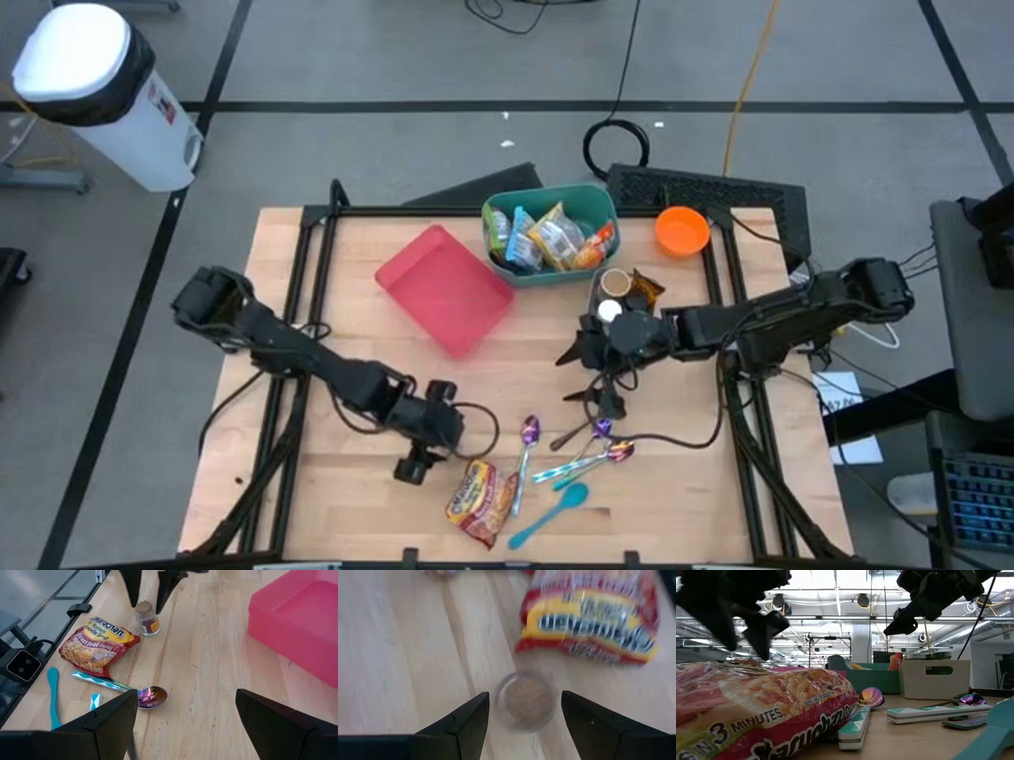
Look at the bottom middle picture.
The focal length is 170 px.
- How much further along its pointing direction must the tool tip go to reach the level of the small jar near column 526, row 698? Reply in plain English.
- Measured along the approach axis, the fingertips are short of the small jar near column 526, row 698 by 4.2 centimetres.
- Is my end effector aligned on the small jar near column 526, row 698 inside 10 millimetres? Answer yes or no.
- no
